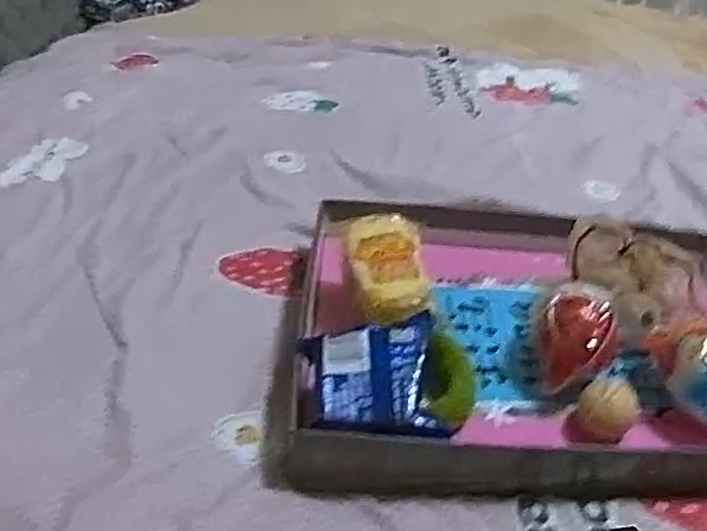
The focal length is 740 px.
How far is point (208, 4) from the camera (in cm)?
124.5
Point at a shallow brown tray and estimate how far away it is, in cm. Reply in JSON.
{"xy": [541, 466], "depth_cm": 32.8}
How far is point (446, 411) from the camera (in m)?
0.362
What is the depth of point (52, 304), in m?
0.450
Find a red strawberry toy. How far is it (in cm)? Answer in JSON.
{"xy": [573, 335], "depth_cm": 36.9}
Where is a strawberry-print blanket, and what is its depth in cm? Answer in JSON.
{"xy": [81, 410], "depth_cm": 37.4}
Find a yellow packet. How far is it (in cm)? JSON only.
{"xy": [387, 264], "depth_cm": 41.0}
